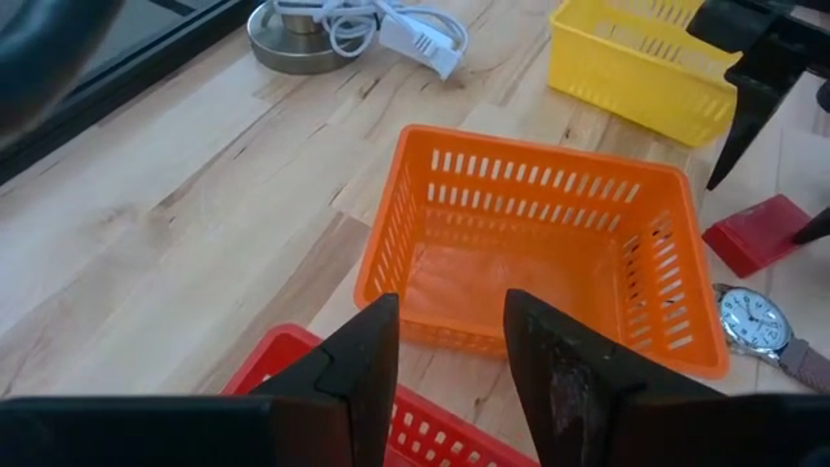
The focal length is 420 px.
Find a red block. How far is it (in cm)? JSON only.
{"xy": [750, 238], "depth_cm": 25.1}
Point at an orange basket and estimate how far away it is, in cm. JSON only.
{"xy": [560, 222], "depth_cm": 25.4}
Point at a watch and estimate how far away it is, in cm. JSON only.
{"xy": [754, 319], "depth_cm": 23.2}
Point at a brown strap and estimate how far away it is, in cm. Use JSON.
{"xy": [806, 365], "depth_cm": 22.2}
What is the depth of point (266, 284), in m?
0.239
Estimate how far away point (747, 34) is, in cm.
20.5
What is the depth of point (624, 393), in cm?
5.8
